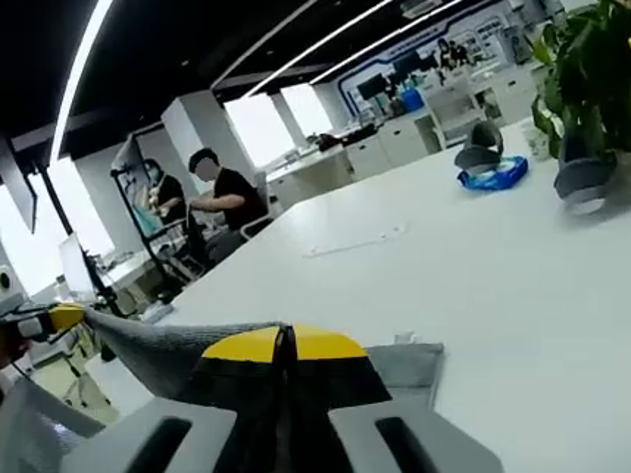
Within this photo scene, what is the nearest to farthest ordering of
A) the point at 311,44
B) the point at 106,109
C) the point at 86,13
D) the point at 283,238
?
the point at 283,238
the point at 86,13
the point at 106,109
the point at 311,44

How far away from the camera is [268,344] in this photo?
9.5 cm

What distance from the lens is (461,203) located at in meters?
0.626

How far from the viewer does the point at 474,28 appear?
4.511m

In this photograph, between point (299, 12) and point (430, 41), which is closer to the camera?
point (299, 12)

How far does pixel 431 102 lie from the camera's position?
2617 mm

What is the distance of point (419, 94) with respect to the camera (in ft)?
10.421

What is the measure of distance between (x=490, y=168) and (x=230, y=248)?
7.120 feet

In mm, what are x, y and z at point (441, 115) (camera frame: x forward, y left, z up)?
(2617, -1236, 1094)

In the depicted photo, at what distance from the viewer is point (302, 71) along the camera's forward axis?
5.114 m

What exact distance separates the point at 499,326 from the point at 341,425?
31.8 centimetres

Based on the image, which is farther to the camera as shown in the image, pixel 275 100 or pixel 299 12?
pixel 275 100

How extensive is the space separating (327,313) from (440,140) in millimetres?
2611

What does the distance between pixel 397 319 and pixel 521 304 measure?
6.70 inches

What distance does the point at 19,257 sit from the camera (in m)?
2.791

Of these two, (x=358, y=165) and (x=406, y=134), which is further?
(x=358, y=165)

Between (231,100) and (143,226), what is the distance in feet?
12.205

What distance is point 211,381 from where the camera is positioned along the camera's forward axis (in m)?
0.071

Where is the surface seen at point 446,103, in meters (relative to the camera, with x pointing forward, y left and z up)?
(2.532, -1.265, 1.182)

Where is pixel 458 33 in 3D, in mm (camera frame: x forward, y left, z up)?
(4677, -2991, 3806)

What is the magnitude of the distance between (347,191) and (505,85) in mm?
2032

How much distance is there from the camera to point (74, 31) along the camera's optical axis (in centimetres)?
166.0

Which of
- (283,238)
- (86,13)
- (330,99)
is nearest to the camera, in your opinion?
(283,238)
